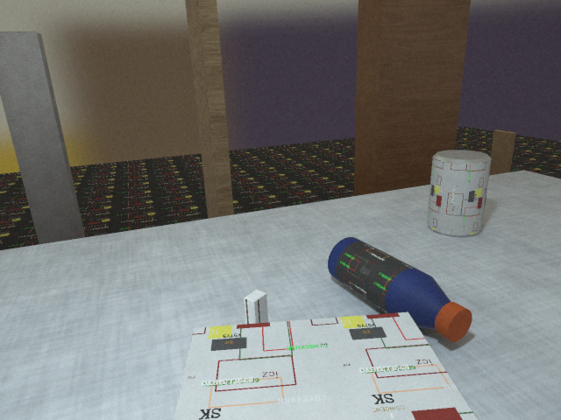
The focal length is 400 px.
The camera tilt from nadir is 71 degrees.
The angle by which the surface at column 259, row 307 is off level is 89 degrees.
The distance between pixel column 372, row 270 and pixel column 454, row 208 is 22.4 centimetres.
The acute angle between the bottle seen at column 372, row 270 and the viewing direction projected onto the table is 29 degrees.
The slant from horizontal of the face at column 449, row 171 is 90 degrees.
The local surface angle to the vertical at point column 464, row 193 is 0 degrees.
